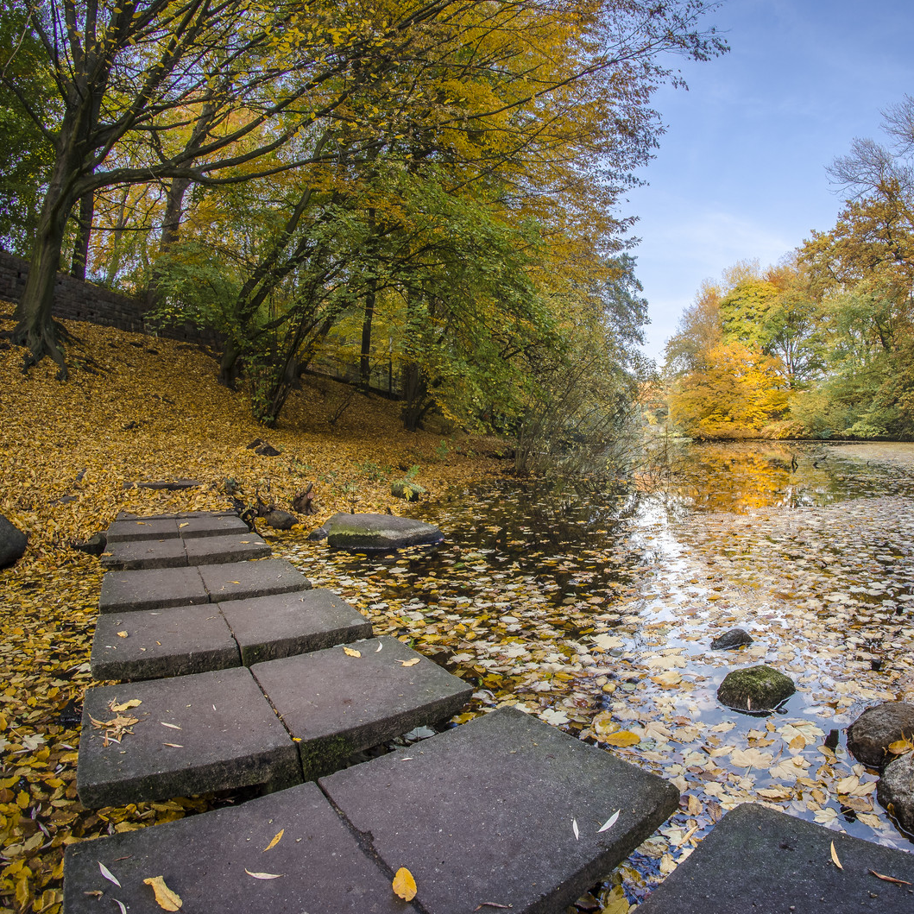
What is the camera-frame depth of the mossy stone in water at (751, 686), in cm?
262.7
